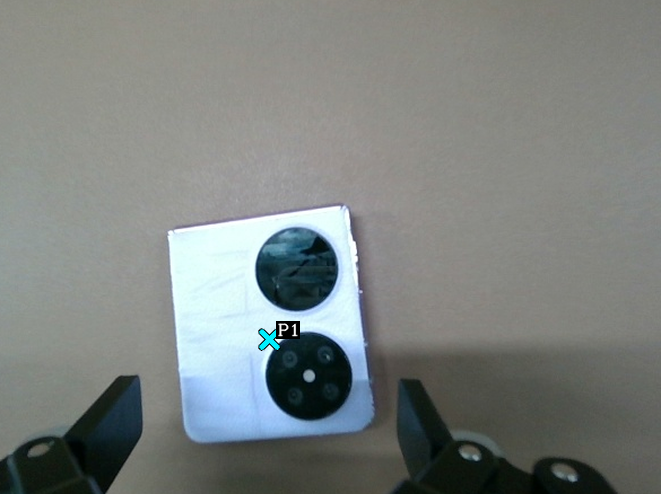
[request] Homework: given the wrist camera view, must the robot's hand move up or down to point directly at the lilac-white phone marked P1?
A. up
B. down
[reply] A.
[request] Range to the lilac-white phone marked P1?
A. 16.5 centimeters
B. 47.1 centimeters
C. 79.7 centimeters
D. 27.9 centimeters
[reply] A.
